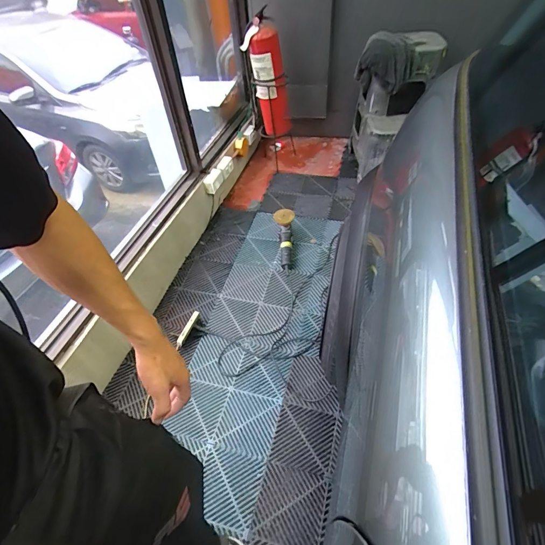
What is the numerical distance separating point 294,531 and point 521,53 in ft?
4.810

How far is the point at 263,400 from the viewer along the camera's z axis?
121.3 cm

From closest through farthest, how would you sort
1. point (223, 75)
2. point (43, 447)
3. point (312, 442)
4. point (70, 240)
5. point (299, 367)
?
point (43, 447) → point (70, 240) → point (312, 442) → point (299, 367) → point (223, 75)

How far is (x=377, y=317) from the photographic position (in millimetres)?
1697

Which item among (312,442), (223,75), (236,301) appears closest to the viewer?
(312,442)

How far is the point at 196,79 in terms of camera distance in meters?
2.008

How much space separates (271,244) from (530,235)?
1150mm

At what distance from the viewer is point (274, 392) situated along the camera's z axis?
122.9cm

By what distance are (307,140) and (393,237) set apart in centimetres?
108.2

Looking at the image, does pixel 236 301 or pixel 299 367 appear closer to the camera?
pixel 299 367

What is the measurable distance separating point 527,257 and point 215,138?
154.1cm

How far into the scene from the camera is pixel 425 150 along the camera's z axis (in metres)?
1.350

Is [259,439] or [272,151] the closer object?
[259,439]

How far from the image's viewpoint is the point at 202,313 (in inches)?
58.74

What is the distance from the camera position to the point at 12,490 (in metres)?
0.265

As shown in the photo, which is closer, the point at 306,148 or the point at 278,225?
the point at 278,225

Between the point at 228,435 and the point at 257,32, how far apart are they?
179.2 centimetres

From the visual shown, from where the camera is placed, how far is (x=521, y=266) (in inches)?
52.29

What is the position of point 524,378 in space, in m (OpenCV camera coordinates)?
(1.309, 0.550, 1.776)

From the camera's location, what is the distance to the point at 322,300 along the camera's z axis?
1.461 m

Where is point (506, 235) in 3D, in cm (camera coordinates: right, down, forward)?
(104.0, -16.4, 151.8)

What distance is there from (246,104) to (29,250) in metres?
2.097

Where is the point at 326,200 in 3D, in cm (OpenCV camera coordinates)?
(29.8, -40.0, 190.2)
